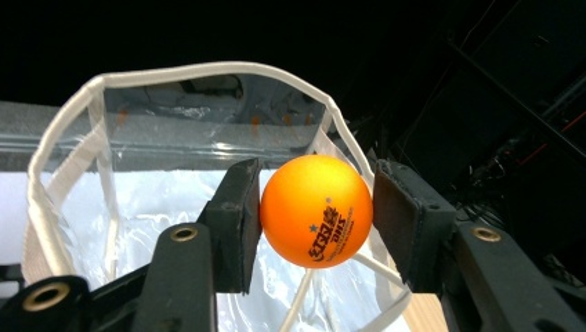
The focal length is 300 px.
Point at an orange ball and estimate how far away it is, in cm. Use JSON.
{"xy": [315, 202], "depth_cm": 7.6}
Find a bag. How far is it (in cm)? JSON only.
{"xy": [147, 136], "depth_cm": 32.4}
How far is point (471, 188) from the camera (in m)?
1.640
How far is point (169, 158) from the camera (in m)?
0.420
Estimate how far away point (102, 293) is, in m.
0.060
